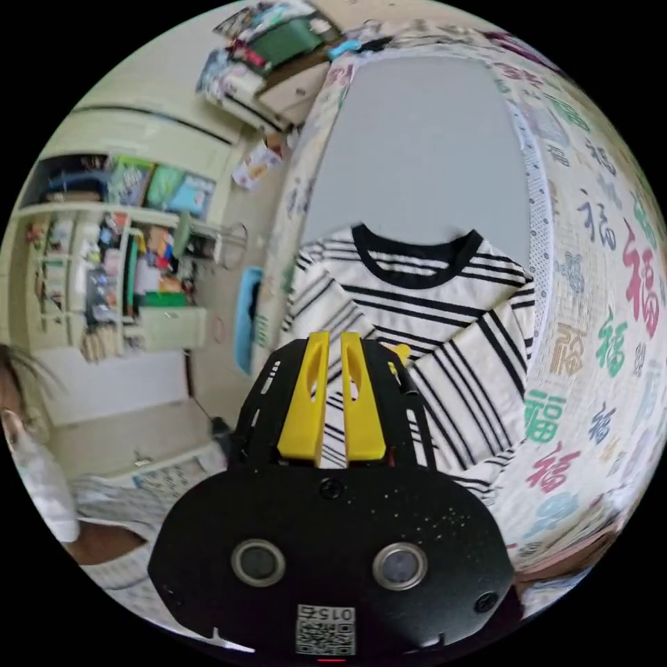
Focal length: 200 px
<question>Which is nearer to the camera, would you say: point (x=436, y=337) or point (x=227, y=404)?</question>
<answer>Point (x=436, y=337).</answer>
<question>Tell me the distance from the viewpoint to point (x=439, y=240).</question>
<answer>About 9.6 inches.</answer>
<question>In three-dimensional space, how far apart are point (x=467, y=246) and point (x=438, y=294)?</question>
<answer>About 3.1 inches.</answer>
